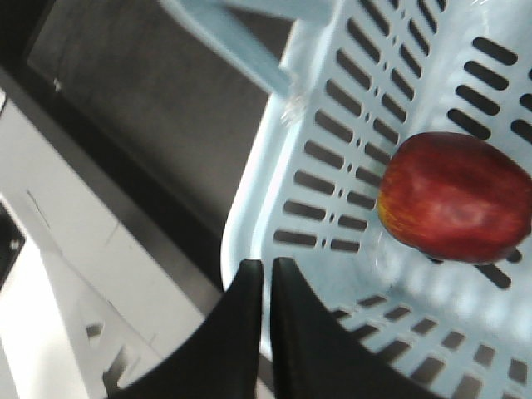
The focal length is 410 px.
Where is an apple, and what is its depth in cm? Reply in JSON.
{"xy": [453, 197], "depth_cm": 21.2}
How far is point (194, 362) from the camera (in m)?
0.070
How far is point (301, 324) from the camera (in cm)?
8.3
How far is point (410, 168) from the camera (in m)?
0.236
